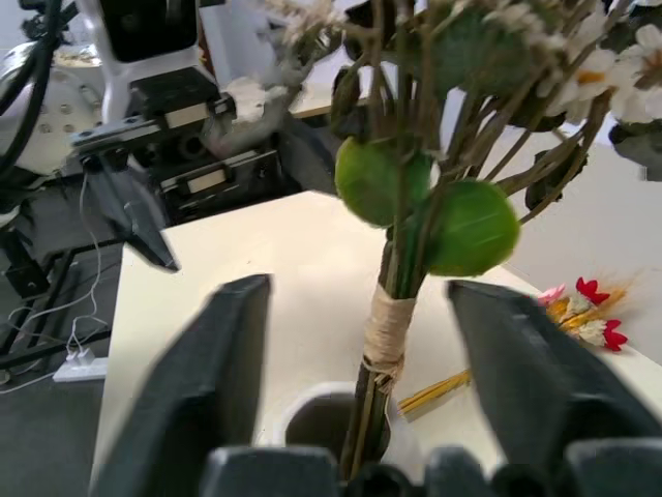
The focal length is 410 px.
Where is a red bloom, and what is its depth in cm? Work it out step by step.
Location: (587, 289)
Endpoints: (579, 278), (602, 301)
Apparent size = sqrt((602 - 579)^2 + (301 - 278)^2) = 33 px
Physical size ≈ 3.0 cm
Distance from the camera = focal length * physical size / apparent size = 410 * 3.0 / 33 = 37.3 cm
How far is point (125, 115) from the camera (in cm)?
19.5
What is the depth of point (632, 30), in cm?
8.3
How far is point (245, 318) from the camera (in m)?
0.078
